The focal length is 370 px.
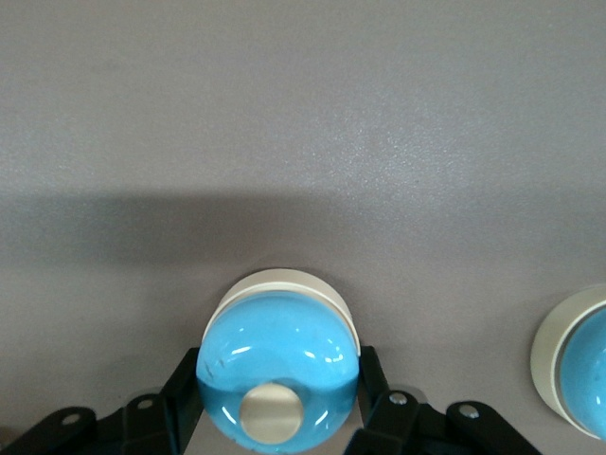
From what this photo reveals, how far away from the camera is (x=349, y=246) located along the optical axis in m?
0.152

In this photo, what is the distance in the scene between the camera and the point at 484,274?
6.15 inches

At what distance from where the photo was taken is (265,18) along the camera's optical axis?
0.142 m

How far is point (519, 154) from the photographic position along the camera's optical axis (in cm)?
15.2

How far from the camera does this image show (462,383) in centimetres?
16.1

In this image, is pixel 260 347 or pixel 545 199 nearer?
pixel 260 347

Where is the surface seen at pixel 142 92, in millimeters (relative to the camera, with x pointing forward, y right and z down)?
(143, -64, -54)

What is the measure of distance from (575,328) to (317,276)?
0.107 metres

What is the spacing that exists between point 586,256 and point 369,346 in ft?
0.335

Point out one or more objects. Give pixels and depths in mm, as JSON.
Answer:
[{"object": "bell", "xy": [277, 365], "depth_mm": 114}]

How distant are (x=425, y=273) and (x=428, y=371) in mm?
44

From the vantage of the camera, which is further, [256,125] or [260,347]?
[256,125]

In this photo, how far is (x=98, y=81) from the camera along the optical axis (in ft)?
0.464

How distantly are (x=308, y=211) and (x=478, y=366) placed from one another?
0.102m

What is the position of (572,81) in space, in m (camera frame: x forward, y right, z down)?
(0.150, 0.110, -0.061)

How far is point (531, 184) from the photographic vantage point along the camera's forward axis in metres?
0.153

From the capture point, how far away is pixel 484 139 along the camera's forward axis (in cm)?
15.1
